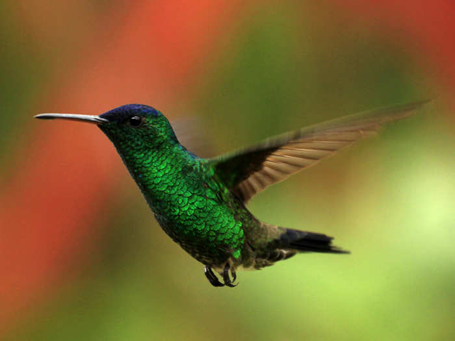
At what distance from the camera does the green hummingbird at (227, 182) appear? No need to be exact. Answer in a sentence. It's roughly 25cm from the lens.
how long the green hummingbird at (227, 182) is? No need to be exact. Tell me briefly. 10cm, roughly.
